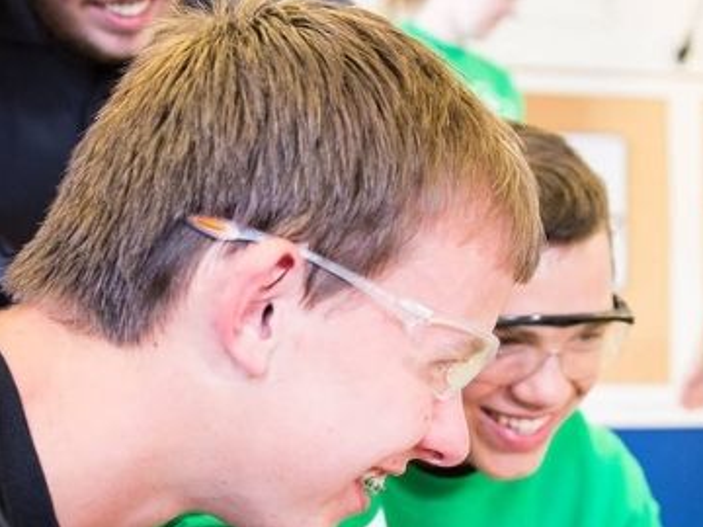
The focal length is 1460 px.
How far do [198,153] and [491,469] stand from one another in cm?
68

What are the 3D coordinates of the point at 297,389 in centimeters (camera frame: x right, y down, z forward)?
(-3, 7, 82)

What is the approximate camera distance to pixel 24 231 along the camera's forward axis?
6.05ft

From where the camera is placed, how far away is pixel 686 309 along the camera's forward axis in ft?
17.4

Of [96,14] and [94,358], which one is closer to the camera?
[94,358]

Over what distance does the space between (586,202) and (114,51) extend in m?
0.60

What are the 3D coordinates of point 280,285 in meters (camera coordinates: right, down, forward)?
(-0.04, 0.01, 0.82)

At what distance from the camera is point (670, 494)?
5192mm

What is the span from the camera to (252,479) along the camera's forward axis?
2.75 feet

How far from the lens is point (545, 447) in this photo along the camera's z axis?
1.47 metres

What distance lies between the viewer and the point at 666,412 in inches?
206

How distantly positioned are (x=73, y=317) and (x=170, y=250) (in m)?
0.07

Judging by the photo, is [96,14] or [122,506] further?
[96,14]

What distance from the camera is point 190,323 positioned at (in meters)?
0.81

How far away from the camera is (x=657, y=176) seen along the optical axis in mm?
5316

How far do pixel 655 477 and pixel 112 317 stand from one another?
15.1 ft

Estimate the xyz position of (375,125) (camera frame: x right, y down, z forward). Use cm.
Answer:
(1, -8, 85)

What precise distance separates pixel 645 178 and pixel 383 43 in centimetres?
452

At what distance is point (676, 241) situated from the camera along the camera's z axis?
5.31 metres

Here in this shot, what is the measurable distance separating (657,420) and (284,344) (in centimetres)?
457
